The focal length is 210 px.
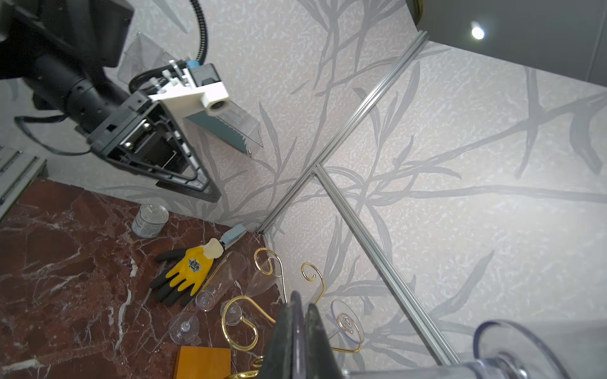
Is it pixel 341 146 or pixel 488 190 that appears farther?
pixel 341 146

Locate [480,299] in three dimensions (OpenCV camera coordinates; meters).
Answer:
(0.397, 0.219, 0.458)

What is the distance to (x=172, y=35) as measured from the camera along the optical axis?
508 mm

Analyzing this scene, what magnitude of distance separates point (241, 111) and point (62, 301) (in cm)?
57.2

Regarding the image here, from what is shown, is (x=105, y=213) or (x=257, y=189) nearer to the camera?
(x=105, y=213)

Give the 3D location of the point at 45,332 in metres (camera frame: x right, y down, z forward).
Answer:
(-0.434, 0.229, 0.367)

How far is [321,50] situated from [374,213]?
49.7 cm

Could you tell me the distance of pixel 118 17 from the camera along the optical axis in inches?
7.84

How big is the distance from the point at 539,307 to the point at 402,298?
237 mm

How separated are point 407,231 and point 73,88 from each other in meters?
0.686

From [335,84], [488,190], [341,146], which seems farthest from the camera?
[341,146]

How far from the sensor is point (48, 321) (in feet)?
1.238

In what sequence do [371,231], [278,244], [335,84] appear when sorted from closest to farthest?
[371,231] < [335,84] < [278,244]

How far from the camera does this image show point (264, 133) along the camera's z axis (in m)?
0.748

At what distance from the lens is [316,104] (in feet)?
2.451

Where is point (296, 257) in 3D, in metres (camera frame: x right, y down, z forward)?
(-0.002, 0.248, 0.851)

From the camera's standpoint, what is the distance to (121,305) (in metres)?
0.461

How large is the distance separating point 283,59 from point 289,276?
0.713 m

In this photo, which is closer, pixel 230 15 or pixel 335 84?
pixel 230 15

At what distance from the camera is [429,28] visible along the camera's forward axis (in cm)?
66.2

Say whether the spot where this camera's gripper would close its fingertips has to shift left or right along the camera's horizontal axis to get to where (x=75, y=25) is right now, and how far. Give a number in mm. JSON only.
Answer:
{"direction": "left", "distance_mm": 194}

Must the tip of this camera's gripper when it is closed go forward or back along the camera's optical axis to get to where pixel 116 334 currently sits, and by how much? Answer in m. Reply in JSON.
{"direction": "forward", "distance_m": 0.330}

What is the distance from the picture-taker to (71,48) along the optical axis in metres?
0.194

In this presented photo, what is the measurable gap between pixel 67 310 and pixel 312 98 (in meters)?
0.776

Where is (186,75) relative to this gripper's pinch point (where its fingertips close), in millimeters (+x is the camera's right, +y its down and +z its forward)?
(-126, -172, 146)

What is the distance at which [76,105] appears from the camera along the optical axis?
207 mm

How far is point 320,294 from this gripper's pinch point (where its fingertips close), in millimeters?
691
